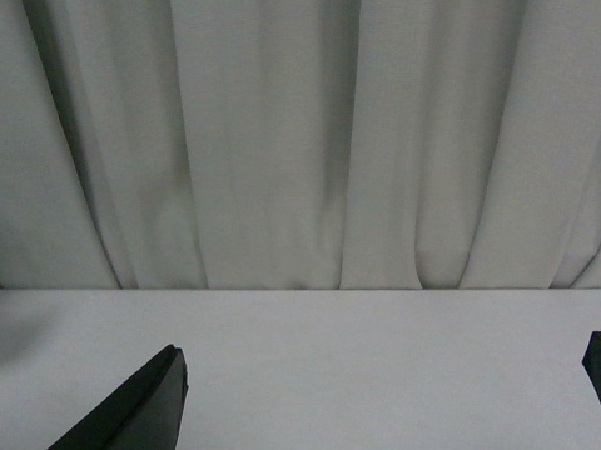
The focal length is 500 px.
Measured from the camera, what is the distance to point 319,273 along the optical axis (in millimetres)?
505

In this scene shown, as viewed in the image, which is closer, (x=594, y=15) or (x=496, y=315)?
(x=594, y=15)

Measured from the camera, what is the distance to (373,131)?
1.307ft

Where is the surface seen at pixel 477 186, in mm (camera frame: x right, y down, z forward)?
(160, -35, 444)

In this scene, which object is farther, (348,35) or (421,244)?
(421,244)

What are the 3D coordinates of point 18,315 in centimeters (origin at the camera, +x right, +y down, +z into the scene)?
(-28.4, 9.2, 51.0)

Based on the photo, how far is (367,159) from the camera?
0.413 metres

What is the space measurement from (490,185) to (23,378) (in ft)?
1.437

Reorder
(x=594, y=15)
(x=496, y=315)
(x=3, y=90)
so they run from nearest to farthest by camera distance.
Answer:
(x=594, y=15) → (x=3, y=90) → (x=496, y=315)

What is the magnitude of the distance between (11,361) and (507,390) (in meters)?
0.431

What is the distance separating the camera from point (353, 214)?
450 mm

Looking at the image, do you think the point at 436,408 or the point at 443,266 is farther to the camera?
the point at 443,266

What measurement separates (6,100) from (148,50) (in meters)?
0.127

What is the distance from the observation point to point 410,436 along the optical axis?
362mm

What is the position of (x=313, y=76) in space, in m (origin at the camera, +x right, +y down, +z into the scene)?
(0.011, -0.116, 0.394)

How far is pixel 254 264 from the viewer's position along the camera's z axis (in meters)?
0.502

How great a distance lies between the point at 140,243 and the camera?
498 millimetres

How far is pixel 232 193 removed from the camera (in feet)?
1.480

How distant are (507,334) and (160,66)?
0.381 metres

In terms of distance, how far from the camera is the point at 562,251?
18.09 inches

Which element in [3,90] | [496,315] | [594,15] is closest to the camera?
[594,15]

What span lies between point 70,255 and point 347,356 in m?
0.298

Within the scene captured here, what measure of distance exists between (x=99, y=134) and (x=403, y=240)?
0.284m
